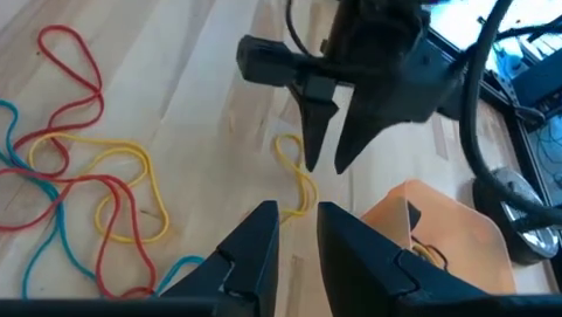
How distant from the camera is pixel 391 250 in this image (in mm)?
77

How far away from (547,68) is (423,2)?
369.2 cm

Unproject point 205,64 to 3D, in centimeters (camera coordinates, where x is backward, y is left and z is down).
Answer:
(-34.6, 7.0, -8.5)

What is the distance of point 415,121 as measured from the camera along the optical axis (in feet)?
0.81

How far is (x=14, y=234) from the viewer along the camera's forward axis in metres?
0.20

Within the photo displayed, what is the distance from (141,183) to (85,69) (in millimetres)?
98

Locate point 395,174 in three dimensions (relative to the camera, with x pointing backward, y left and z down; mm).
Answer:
(-425, -127, 18)

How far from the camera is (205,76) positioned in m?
0.34

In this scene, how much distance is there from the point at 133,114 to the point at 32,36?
0.09 metres

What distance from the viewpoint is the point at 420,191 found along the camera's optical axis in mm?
325

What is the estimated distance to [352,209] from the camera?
0.36 meters

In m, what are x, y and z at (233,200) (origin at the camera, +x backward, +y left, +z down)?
(-0.293, 0.037, 0.032)

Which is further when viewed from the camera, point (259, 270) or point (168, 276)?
point (168, 276)

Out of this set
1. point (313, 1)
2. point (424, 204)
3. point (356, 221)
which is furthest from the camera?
point (313, 1)

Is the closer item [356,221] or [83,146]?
[356,221]

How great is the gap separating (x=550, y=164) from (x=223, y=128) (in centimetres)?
361.6

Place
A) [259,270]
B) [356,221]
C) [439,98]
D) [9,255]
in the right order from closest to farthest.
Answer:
1. [259,270]
2. [356,221]
3. [9,255]
4. [439,98]

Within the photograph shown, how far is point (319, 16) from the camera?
0.51m

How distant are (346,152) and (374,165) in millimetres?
100

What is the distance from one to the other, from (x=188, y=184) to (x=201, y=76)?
0.359ft

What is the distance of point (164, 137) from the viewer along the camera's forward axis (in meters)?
0.29

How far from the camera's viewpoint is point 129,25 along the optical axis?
1.049 ft

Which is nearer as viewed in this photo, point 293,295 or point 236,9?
point 293,295
